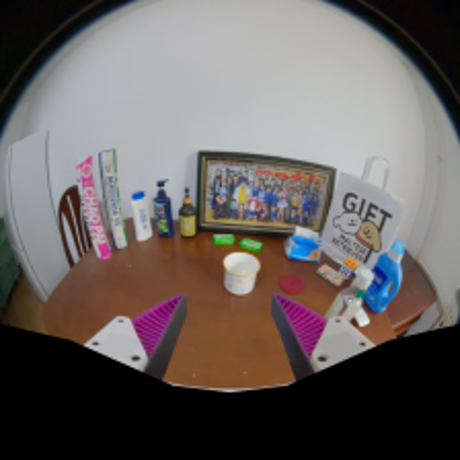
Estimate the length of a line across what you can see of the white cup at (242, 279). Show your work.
True span ≈ 12.0 cm
Edges: (242, 253), (242, 294)
Span in the image = 294 - 253 = 41 px
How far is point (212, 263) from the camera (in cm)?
60.3
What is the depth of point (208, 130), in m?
0.671
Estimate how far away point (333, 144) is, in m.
0.668
